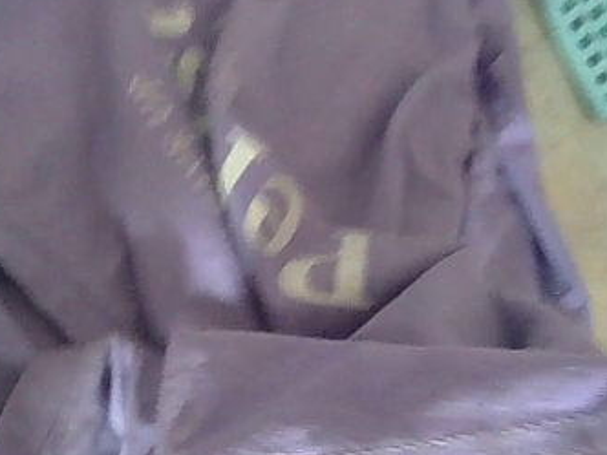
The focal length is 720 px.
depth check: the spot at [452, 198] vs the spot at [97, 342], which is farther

The spot at [452, 198]

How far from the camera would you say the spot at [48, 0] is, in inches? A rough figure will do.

11 in

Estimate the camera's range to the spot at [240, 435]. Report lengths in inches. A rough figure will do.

6 in

